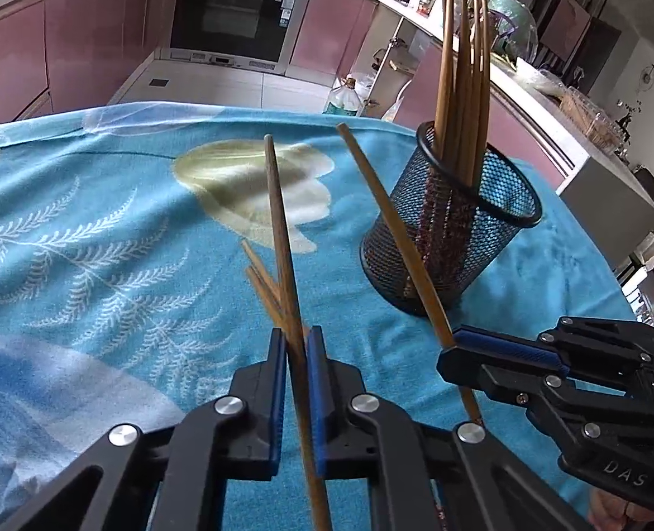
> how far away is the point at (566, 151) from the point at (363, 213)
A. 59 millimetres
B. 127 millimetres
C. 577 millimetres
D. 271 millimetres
C
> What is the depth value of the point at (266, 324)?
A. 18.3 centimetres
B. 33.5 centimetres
A
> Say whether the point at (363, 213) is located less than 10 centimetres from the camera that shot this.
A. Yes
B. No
B
